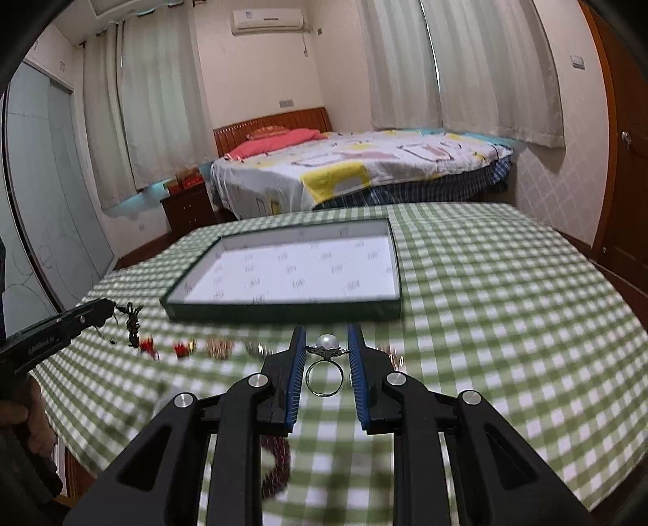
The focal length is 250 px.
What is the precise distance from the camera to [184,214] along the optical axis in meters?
1.98

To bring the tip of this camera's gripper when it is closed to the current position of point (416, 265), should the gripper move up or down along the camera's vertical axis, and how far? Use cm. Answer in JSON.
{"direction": "up", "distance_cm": 4.5}

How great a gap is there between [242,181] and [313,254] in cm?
97.8

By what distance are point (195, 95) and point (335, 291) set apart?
8.573 feet

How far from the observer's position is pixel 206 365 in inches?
9.50

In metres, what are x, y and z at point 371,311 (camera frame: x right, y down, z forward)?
(0.046, 0.041, 0.251)

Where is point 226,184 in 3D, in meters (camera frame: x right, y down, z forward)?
(-0.718, -0.622, 1.599)

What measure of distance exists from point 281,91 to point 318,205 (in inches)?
100.30

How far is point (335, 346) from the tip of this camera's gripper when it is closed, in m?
0.007

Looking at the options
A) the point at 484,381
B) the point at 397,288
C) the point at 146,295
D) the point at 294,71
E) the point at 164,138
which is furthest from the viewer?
the point at 294,71

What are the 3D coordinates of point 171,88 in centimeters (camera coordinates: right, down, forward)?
(-152.1, -179.8, 156.5)

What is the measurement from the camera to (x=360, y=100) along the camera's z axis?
2093mm

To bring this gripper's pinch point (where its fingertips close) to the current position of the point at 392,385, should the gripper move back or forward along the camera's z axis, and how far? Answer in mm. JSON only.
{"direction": "back", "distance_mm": 61}

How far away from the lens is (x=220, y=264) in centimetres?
43.6

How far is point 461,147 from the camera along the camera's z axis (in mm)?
1082

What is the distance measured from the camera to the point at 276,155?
4.946 feet

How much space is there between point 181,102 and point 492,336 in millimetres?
2779

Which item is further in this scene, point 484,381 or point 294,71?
point 294,71

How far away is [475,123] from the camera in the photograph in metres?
1.21

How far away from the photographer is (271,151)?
194.0 centimetres

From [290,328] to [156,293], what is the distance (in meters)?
0.31

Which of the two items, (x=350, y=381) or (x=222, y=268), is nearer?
(x=350, y=381)

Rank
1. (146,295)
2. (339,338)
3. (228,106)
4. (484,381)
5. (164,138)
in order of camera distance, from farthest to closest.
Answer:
(228,106) > (164,138) > (146,295) > (339,338) > (484,381)

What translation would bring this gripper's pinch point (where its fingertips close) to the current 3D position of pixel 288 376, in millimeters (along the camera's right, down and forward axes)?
(-14, -1, -51)

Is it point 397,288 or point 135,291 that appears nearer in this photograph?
point 397,288

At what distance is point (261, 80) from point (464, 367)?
3.05 meters

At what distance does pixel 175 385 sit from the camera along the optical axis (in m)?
0.22
